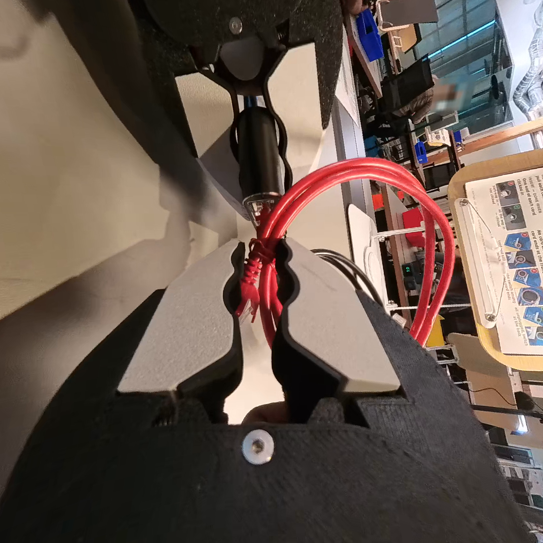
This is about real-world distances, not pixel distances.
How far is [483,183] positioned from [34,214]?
0.59m

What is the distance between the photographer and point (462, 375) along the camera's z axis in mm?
1896

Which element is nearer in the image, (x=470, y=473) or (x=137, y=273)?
(x=470, y=473)

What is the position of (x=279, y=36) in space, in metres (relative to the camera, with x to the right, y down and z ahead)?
(0.003, -0.116, 0.128)

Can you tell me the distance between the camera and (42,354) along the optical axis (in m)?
0.12

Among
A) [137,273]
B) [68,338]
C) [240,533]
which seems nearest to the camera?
[240,533]

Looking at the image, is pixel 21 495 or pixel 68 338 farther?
pixel 68 338

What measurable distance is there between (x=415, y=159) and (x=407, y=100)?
768mm

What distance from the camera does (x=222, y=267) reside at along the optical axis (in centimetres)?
10.4

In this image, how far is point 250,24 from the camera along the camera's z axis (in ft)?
0.38

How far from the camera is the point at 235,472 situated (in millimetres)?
48

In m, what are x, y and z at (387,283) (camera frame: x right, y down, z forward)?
(0.696, 0.061, 1.662)

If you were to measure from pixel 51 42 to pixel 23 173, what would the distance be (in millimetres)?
77

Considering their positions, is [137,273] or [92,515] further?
[137,273]

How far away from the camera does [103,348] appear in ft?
0.24

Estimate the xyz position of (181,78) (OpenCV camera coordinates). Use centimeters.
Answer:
(-4.6, -9.8, 13.1)

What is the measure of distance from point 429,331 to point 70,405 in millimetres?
189

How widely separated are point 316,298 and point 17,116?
0.15 m

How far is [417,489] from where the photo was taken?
0.05 meters

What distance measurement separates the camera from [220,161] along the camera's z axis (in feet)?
0.52

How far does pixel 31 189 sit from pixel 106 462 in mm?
128

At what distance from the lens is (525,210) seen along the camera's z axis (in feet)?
1.43

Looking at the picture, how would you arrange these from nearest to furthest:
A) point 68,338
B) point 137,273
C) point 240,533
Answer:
point 240,533 < point 68,338 < point 137,273
